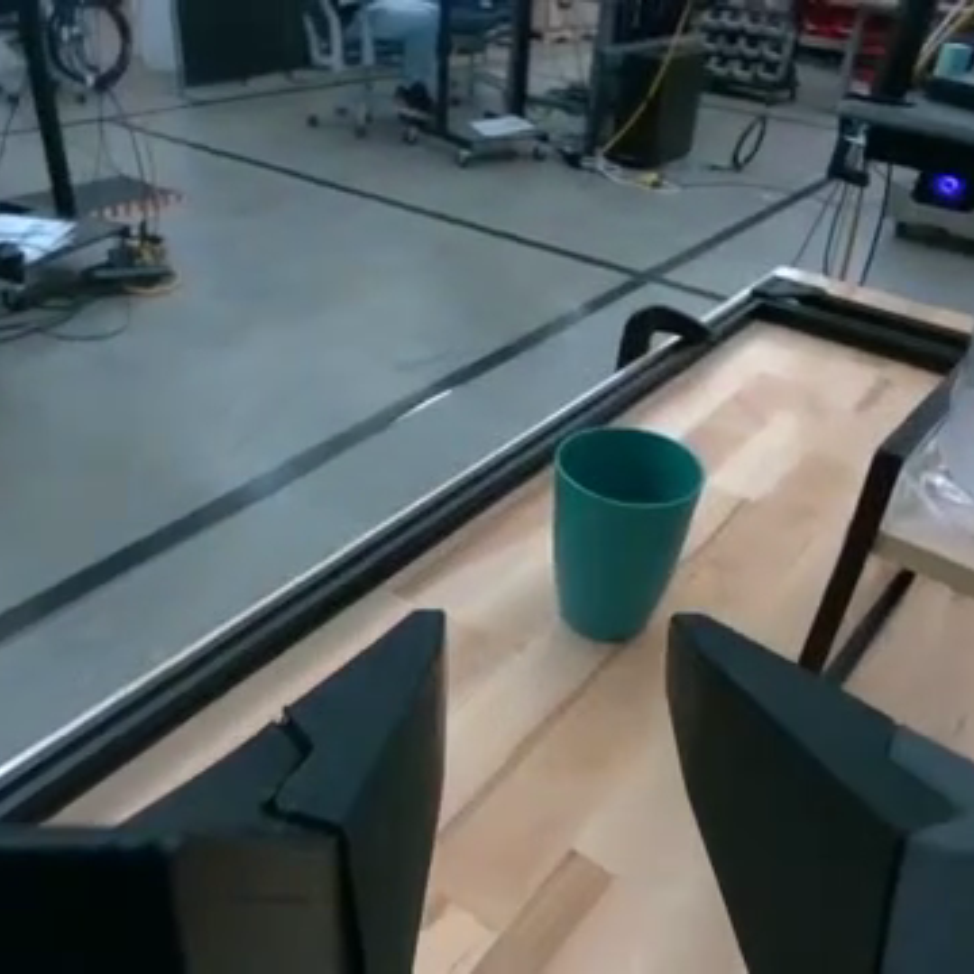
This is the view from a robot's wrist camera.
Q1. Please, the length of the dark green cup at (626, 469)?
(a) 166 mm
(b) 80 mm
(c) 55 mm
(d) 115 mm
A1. (d) 115 mm

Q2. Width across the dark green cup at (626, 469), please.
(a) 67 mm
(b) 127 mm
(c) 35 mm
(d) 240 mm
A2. (a) 67 mm

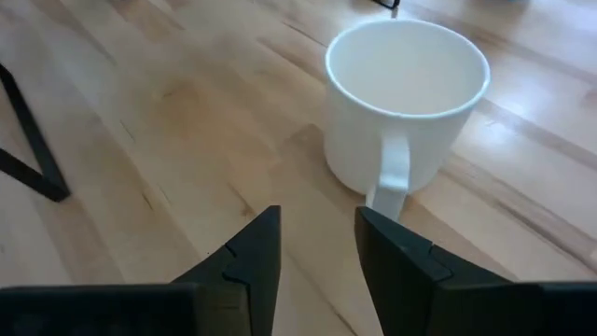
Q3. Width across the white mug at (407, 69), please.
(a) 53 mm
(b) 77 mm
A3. (b) 77 mm

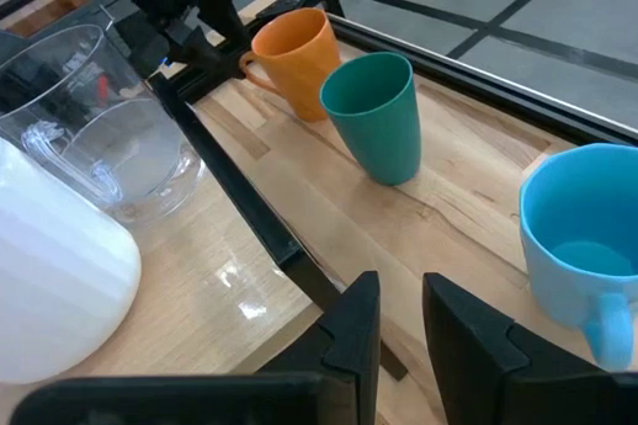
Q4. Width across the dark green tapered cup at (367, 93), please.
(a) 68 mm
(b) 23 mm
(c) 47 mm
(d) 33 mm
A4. (a) 68 mm

